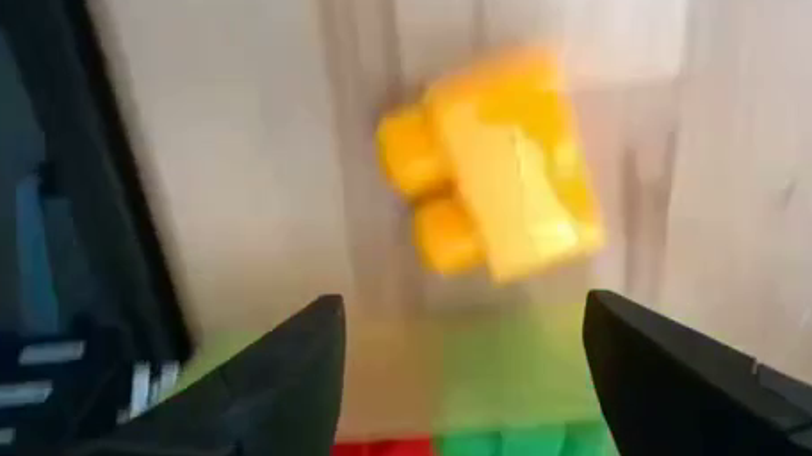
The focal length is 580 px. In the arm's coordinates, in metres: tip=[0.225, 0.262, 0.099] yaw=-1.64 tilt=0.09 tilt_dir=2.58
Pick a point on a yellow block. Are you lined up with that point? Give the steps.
Yellow block: pixel (497, 162)
Going straight down, the gripper lands at: (458, 184)
Error right in the image ≈ 0.012 m
Error up in the image ≈ 0.007 m
Image right, in the arm's axes = (cos(yaw), sin(yaw)) = (cos(-1.64), sin(-1.64)) = (-0.069, -0.998)
Image up, in the arm's axes = (-sin(yaw), cos(yaw)) = (0.998, -0.069)
Move = error right · image right + error up · image up = 0.012 · (-0.069, -0.998) + 0.007 · (0.998, -0.069) = (0.006, -0.012) m
Goal = tip + move = (0.225, 0.262) + (0.006, -0.012) = (0.231, 0.250) m
Length of the move = √(0.006² + (-0.012)²) = 0.013 m
Lined up (within 0.02 m)? 0.013 < 0.02, so yes
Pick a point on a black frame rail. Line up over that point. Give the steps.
Black frame rail: pixel (93, 171)
Going straight down, the gripper lands at: (458, 184)
Error right in the image ≈ -0.125 m
Error up in the image ≈ -0.005 m (measured parallel to the ground, though from here the point appears above the landing spot)
Image right, in the arm's axes = (cos(yaw), sin(yaw)) = (cos(-1.64), sin(-1.64)) = (-0.069, -0.998)
Image up, in the arm's axes = (-sin(yaw), cos(yaw)) = (0.998, -0.069)
Move = error right · image right + error up · image up = -0.125 · (-0.069, -0.998) + (-0.005) · (0.998, -0.069) = (0.004, 0.125) m
Goal = tip + move = (0.225, 0.262) + (0.004, 0.125) = (0.229, 0.387) m
Length of the move = √(0.004² + 0.125²) = 0.125 m
Lined up before moving (within 0.02 m)? 0.125 ≥ 0.02, so no
